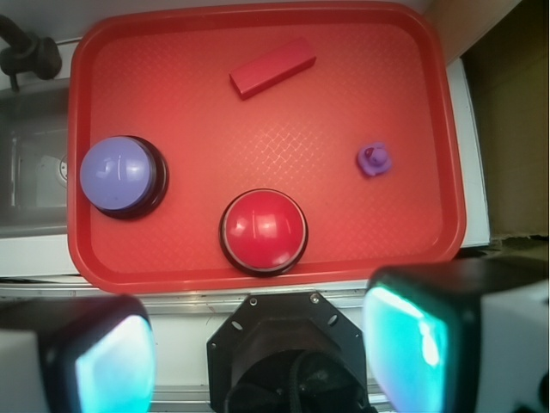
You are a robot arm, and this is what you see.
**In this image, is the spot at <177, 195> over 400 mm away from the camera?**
no

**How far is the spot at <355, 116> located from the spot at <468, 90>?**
About 158 mm, straight-line.

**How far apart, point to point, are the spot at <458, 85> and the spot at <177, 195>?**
Roughly 358 mm in a straight line.

